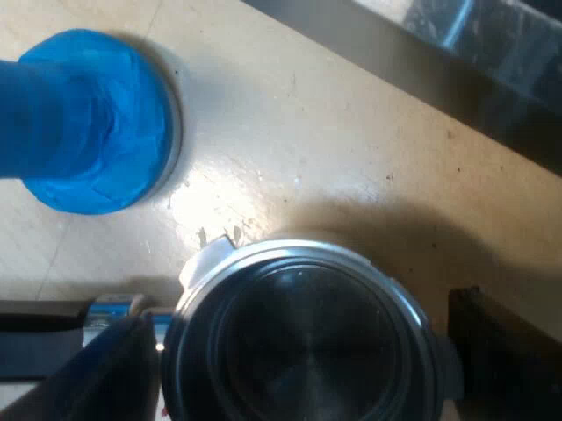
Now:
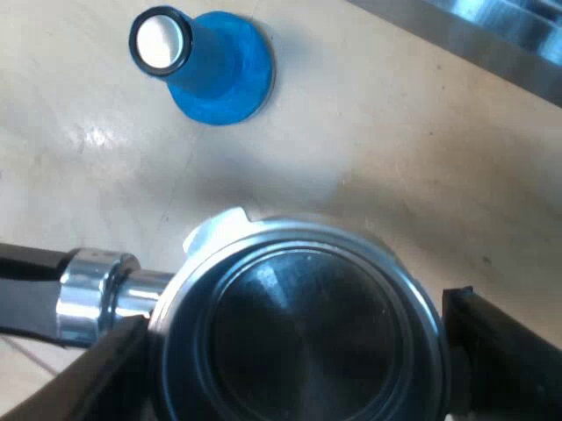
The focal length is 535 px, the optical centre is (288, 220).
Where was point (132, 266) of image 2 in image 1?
moved
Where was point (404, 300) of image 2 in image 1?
on the gripper
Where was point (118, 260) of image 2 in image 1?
moved
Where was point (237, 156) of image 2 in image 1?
[125, 257]
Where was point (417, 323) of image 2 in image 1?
on the gripper
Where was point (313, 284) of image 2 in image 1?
moved
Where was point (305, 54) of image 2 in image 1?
[228, 102]
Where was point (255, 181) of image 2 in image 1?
[154, 298]
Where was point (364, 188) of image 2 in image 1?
hidden
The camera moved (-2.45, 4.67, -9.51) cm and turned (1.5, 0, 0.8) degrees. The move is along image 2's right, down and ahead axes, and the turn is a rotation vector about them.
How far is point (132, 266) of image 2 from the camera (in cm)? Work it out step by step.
In image 1: it moved, so can't triangulate
Estimated depth ≈ 14.3 cm
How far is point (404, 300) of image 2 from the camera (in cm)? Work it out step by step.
In image 1: it moves with the camera, so can't triangulate
Estimated depth ≈ 10.5 cm
